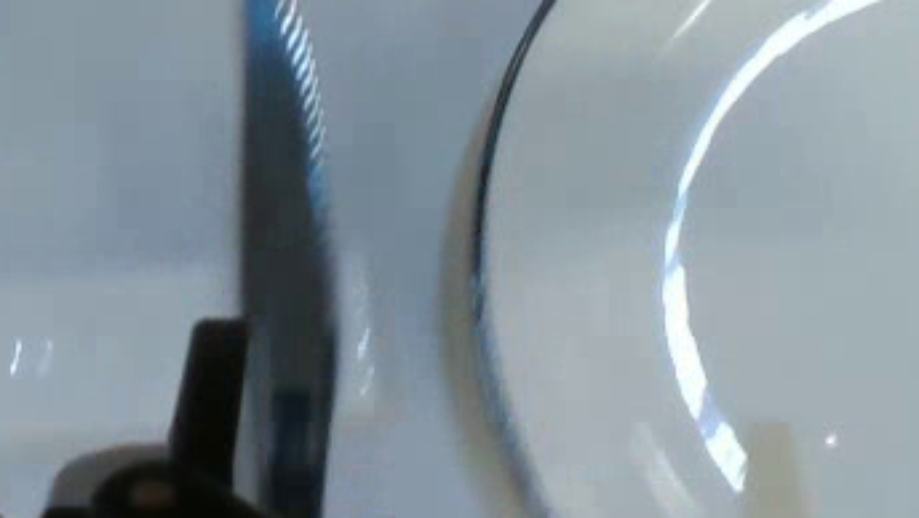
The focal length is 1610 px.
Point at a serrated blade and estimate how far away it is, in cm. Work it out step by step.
Location: (284, 185)
Edge pixels: (241, 237), (329, 237)
Size in the image = 329 - 241 = 88 px
True size ≈ 1.7 cm
Depth = focal length × true size / size in the image = 1610 × 1.7 / 88 = 31.1 cm
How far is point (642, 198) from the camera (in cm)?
28.8
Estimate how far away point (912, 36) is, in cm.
29.2
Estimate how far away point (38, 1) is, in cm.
32.9
